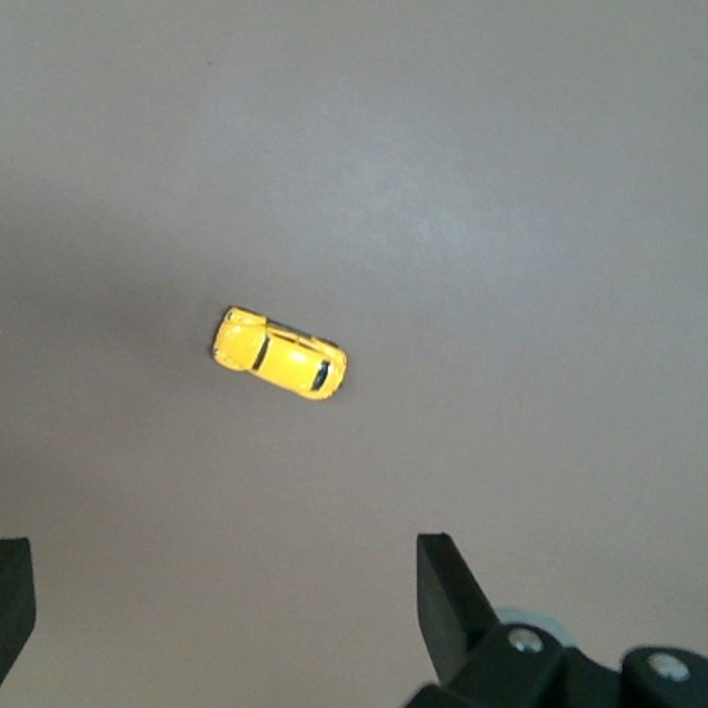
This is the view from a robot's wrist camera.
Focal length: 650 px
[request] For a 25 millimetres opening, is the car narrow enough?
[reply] No.
